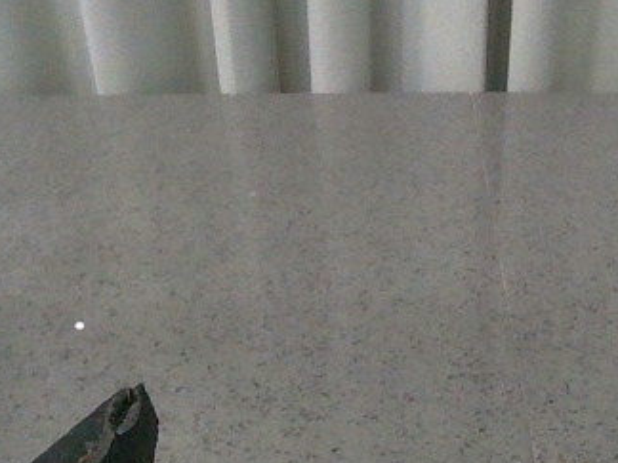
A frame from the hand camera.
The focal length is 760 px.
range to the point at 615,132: 59.5 centimeters
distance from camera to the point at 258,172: 55.7 centimeters
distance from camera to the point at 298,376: 35.8 centimeters
